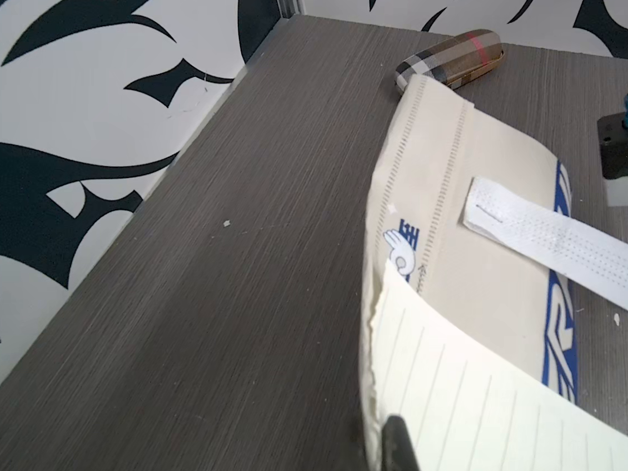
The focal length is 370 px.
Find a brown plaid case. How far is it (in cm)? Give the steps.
Position in the image: (467, 55)
Edges: (439, 43), (459, 86)
Apparent size = sqrt((459 - 439)**2 + (86 - 43)**2) = 47 px
Physical size ~ 5.9 cm
Distance = focal length * physical size / apparent size = 370 * 5.9 / 47 = 46.4 cm
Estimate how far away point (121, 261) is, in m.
0.39
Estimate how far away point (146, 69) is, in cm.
42.5
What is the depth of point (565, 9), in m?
0.56
